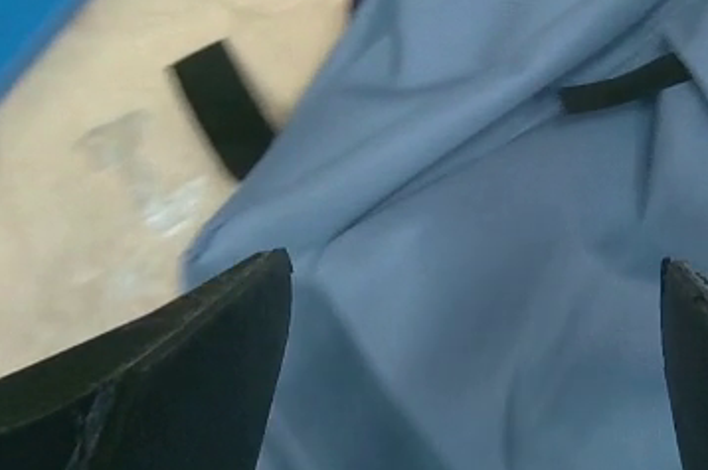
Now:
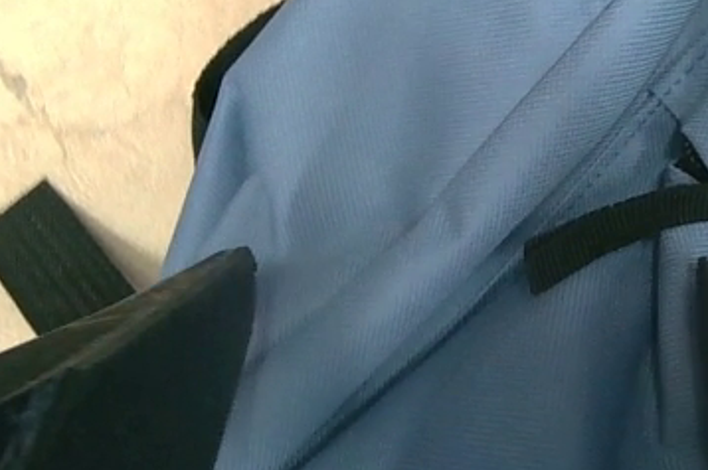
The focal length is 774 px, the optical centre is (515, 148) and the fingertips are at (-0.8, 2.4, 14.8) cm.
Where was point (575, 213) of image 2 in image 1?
[599, 74]
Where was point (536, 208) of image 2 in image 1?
[572, 71]
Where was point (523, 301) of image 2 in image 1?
[557, 121]
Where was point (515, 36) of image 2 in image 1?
out of view
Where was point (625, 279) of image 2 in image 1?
[632, 116]
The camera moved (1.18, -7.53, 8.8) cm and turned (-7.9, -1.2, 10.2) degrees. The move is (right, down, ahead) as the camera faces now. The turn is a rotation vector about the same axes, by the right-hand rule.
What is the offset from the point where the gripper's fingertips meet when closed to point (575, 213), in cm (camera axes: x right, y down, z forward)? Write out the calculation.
Same point in image 1: (599, 74)
Lens distortion: small
Corrected for the turn = (599, 74) rotated by (7.9, 1.2, -10.2) degrees = (593, -51)
Shift in y = -51 - 213 = -264 px
Pixels from centre = -51 - 148 = -199 px
Depth = (focal length * move down - pixels from centre * move ahead) / shift = (774 * (-7.53) - (-199) * 8.8) / (-264) = (-5828.22 - (-1751.2)) / (-264) = -4077.02 / (-264) = 15.4 cm
Right of the camera = (x - centre x) * depth / focal length = (575 - 515) * 15.4 / 774 = 1.2 cm
Down from the camera = (y - centre y) * depth / focal length = (213 - 148) * 15.4 / 774 = 1.3 cm
From the fingertips = (right, down, depth) - fingertips = (1.2, 1.3, 15.4) - (-0.8, 2.4, 14.8) = (2.0, -1.1, 0.6) cm
Would closing now pinch that exact spot? maybe
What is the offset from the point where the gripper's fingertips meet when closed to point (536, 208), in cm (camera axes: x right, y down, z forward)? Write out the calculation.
Same point in image 1: (572, 71)
Lens distortion: small
Corrected for the turn = (572, 71) rotated by (7.9, 1.2, -10.2) degrees = (565, -49)
Shift in y = -49 - 208 = -257 px
Pixels from centre = -49 - 148 = -197 px
Depth = (focal length * move down - pixels from centre * move ahead) / shift = (774 * (-7.53) - (-197) * 8.8) / (-257) = (-5828.22 - (-1733.6)) / (-257) = -4094.62 / (-257) = 15.9 cm
Right of the camera = (x - centre x) * depth / focal length = (536 - 515) * 15.9 / 774 = 0.4 cm
Down from the camera = (y - centre y) * depth / focal length = (208 - 148) * 15.9 / 774 = 1.2 cm
From the fingertips = (right, down, depth) - fingertips = (0.4, 1.2, 15.9) - (-0.8, 2.4, 14.8) = (1.2, -1.2, 1.1) cm
Would closing now pinch that exact spot? no
